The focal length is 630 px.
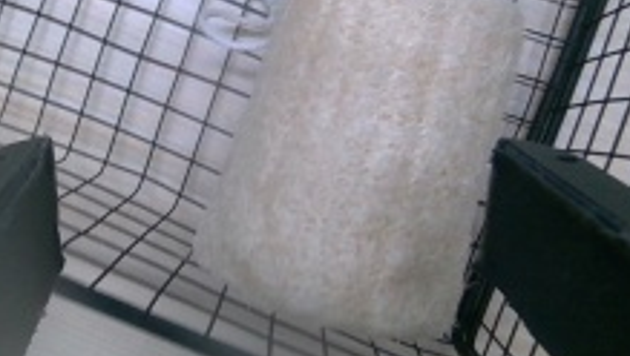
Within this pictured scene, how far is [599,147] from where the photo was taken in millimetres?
198

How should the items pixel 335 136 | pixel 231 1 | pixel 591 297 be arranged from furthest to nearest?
pixel 231 1 > pixel 335 136 > pixel 591 297

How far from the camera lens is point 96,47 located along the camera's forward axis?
7.70 inches

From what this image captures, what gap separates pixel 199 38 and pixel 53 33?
5.0 cm

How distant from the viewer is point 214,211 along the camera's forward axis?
0.492ft

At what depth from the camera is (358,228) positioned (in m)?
0.134

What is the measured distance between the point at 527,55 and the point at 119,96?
0.126 meters

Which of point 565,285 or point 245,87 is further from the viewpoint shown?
point 245,87

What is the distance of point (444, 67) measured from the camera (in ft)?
0.445

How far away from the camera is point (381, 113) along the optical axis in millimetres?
134

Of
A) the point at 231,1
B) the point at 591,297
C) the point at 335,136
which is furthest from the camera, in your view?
the point at 231,1

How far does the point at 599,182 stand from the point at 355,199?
0.053 meters

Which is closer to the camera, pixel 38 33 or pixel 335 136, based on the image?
pixel 335 136

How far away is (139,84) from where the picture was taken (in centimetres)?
19.6

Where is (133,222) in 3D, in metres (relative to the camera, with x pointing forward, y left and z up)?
(0.200, 0.060, -0.015)

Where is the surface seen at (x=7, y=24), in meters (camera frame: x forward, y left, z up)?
(0.195, 0.104, 0.052)

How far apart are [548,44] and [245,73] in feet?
0.296

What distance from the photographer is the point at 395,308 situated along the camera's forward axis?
0.450 feet

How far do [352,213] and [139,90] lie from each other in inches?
3.81

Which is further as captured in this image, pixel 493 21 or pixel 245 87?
pixel 245 87

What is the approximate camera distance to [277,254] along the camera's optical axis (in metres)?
0.136

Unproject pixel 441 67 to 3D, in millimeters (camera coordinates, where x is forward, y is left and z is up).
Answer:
(135, -26, 23)

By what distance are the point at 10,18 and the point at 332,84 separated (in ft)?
0.415
